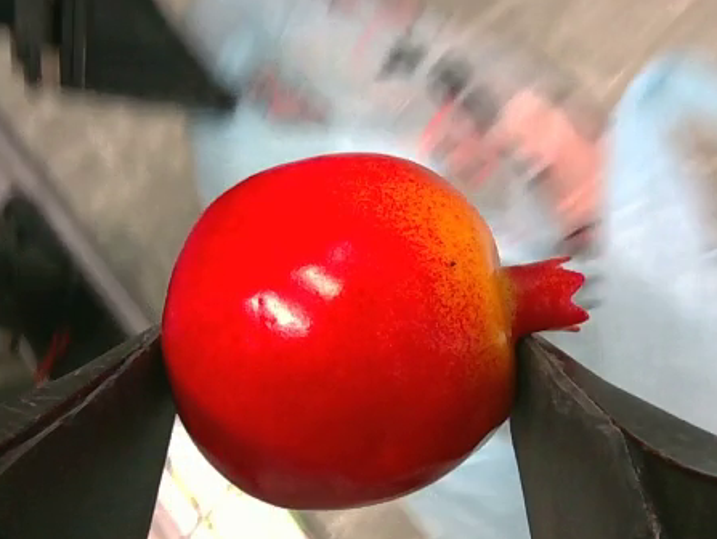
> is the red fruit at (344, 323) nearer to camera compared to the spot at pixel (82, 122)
yes
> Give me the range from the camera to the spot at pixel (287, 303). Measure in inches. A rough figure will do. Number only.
4
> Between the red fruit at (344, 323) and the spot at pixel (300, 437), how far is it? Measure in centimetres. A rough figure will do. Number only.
2
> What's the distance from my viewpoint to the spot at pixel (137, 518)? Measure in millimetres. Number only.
120
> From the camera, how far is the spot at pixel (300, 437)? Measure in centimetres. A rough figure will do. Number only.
11
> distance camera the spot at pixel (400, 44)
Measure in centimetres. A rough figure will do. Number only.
30
